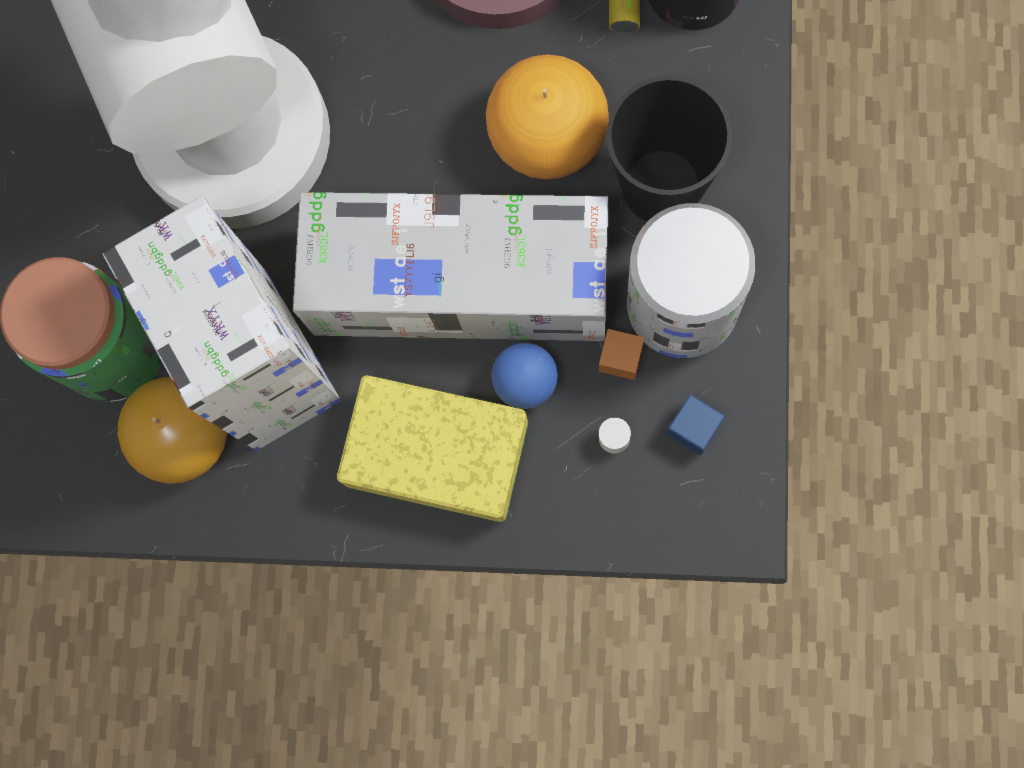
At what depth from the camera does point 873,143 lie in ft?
6.133

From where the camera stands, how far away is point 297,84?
100.1 cm

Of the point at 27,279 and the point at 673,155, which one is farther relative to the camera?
the point at 673,155

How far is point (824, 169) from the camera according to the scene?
186.7 centimetres

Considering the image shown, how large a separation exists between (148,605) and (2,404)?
85.0cm

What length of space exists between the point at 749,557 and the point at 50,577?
1128 mm

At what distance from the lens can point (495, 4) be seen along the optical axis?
1.016 m

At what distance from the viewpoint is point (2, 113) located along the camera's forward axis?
104.7 cm

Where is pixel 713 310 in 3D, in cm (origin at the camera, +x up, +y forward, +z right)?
(4.3, 88.1, 11.8)

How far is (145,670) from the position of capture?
179.9 centimetres

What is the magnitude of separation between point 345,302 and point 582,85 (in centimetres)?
20.5

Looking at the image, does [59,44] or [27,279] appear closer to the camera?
[27,279]

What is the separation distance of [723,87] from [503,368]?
0.829ft

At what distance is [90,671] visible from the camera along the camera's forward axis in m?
1.803

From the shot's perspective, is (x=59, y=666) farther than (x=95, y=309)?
Yes

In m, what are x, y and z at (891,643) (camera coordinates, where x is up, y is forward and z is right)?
(-0.304, 1.757, 0.445)

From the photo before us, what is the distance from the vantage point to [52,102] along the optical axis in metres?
1.046
